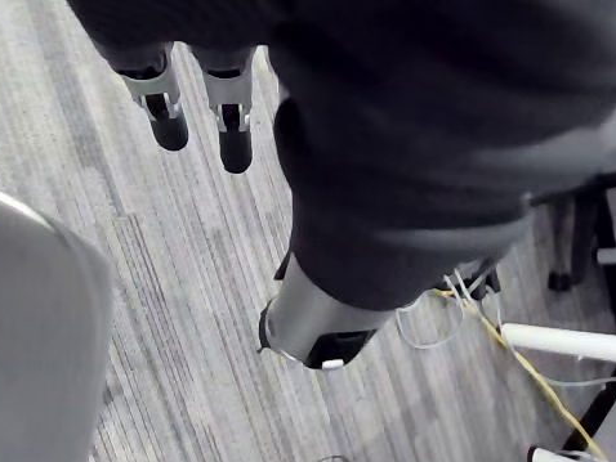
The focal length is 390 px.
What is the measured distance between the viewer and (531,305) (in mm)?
1306

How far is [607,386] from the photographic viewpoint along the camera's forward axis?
1.558 m

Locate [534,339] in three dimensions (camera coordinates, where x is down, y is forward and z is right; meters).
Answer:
(0.291, 1.109, 0.607)

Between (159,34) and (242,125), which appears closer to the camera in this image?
(159,34)

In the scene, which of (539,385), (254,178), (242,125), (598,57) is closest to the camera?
(598,57)

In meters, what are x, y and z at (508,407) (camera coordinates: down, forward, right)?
(0.512, 1.197, 0.580)

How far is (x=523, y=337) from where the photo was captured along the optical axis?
1128 mm

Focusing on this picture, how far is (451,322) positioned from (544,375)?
506mm

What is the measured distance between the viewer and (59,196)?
0.544 metres

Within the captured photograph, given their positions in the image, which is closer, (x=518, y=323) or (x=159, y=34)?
(x=159, y=34)

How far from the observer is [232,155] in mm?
197

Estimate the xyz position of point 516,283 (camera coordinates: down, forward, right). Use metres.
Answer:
(0.162, 1.259, 0.639)

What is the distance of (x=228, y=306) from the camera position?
71.4cm

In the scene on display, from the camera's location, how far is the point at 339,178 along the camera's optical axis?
6.9 centimetres

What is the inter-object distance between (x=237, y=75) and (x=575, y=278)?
147.9 cm

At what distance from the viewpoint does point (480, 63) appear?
0.050 m

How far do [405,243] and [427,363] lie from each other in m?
1.026

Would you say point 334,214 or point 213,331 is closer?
point 334,214

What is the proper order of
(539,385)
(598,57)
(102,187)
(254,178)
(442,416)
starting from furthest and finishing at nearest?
(539,385)
(442,416)
(254,178)
(102,187)
(598,57)

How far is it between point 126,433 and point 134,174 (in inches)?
16.18

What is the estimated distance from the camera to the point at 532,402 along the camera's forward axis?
1.280 m

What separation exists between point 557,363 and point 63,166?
1541 mm

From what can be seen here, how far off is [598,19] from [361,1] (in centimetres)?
2.8
